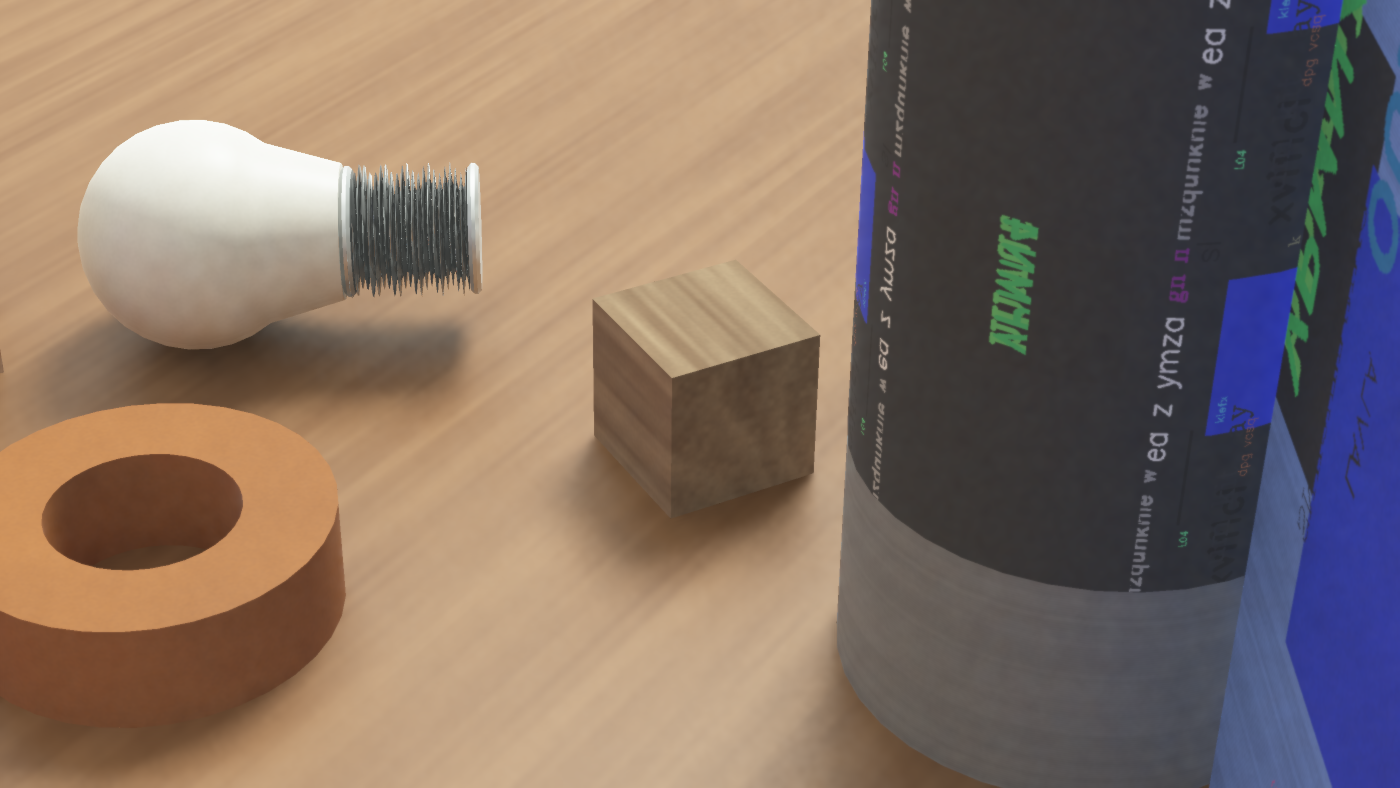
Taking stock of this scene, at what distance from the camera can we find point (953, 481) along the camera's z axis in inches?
13.83

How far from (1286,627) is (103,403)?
9.29 inches

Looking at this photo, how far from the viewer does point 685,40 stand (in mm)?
594

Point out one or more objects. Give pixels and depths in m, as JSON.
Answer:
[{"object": "bulb", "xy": [259, 233], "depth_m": 0.452}]

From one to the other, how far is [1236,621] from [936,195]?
3.16 inches

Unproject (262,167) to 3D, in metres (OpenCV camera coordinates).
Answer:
(-0.081, -0.042, 0.457)

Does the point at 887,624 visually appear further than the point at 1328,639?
Yes

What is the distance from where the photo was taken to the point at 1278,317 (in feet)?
1.080

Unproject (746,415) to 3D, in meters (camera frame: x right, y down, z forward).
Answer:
(0.008, 0.004, 0.428)

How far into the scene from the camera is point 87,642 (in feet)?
1.227

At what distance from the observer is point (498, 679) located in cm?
39.4

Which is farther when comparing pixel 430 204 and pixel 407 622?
pixel 430 204

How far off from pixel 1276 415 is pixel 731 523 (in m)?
0.130

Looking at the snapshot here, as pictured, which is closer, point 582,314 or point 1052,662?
point 1052,662

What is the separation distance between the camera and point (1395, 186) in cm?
27.1

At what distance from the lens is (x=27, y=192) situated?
52.6 cm

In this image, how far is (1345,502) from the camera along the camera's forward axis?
0.289 m
